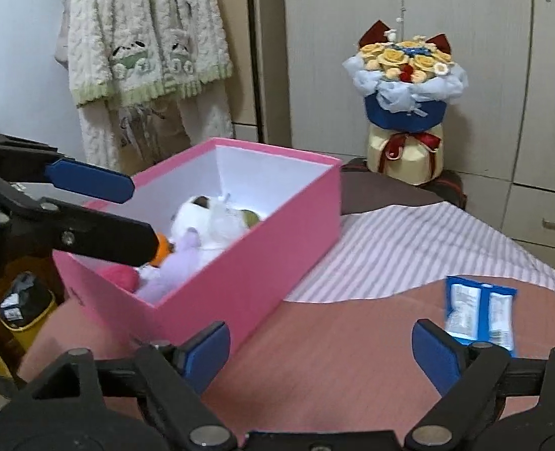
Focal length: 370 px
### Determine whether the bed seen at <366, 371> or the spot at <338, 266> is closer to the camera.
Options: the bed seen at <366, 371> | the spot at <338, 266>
the bed seen at <366, 371>

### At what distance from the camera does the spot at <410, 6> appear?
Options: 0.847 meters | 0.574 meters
0.847 meters

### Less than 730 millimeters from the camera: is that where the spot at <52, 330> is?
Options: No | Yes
Yes

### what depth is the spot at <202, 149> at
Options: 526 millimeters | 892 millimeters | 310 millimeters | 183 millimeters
526 millimeters

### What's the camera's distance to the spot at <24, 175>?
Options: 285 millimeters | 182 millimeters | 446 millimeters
182 millimeters

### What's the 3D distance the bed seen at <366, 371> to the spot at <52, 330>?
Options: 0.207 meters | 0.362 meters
0.362 meters

